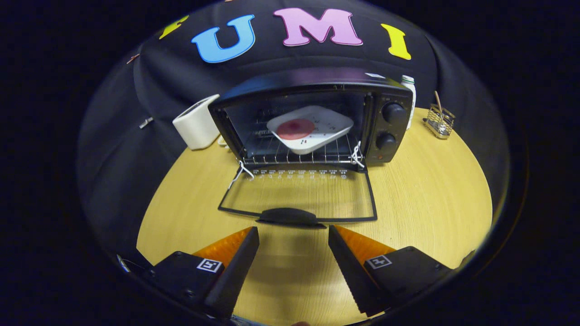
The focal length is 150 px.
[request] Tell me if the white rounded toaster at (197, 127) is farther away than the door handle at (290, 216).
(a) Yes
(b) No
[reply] a
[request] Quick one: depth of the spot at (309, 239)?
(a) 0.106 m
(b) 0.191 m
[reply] b
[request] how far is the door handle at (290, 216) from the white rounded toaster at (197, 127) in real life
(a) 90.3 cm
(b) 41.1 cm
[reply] b
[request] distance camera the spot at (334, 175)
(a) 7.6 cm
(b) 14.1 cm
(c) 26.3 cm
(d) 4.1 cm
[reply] c
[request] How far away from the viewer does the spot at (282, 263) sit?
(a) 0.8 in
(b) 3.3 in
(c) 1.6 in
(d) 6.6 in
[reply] d
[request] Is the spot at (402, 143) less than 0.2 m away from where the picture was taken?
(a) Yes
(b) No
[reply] b
